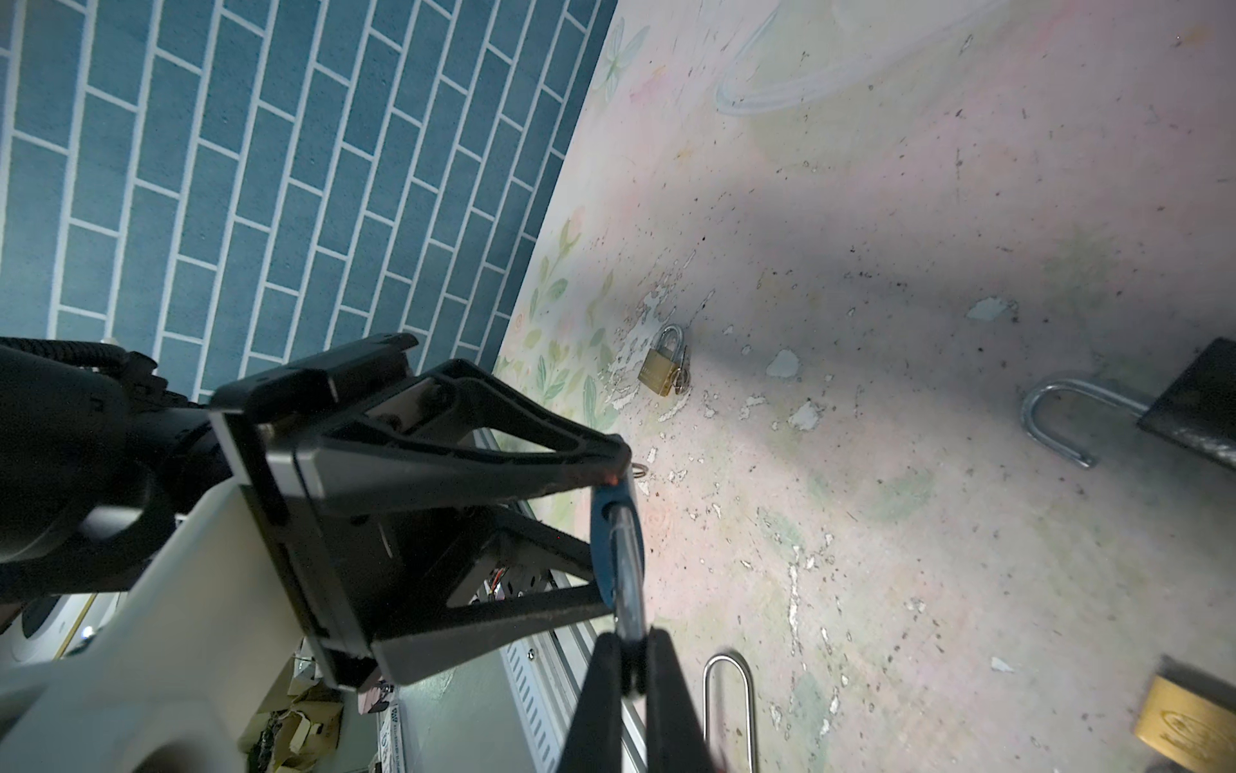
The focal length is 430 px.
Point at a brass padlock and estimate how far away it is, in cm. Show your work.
Position in the image: (663, 374)
Endpoints: (656, 392), (684, 336)
Size in the image = √((684 − 656)² + (392 − 336)²) = 63 px
True size ≈ 4.8 cm
Distance = focal length × true size / size in the image = 430 × 4.8 / 63 = 32.8 cm
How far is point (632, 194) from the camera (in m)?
0.451
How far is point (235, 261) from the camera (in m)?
0.535
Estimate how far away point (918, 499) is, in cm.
20.0
